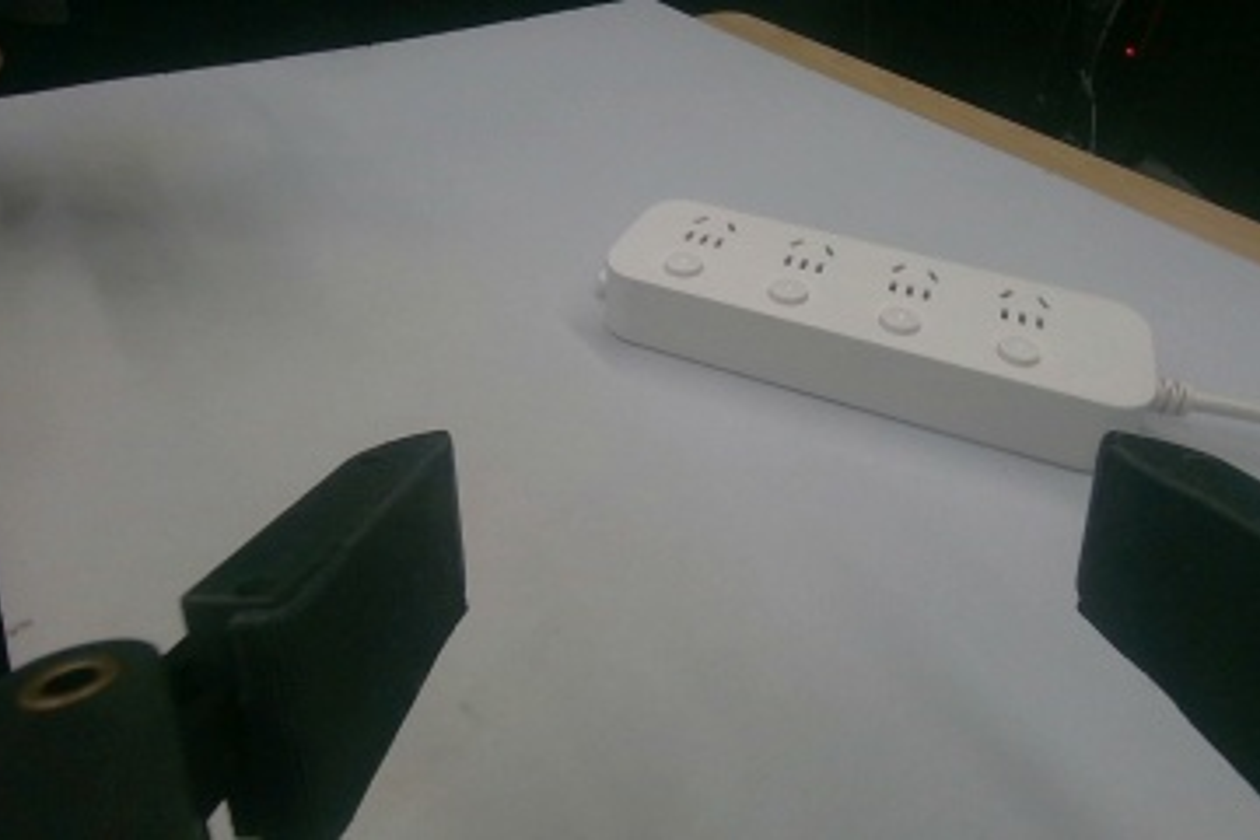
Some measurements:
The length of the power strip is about 7.8 in.
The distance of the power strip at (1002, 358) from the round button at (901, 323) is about 1.4 in.
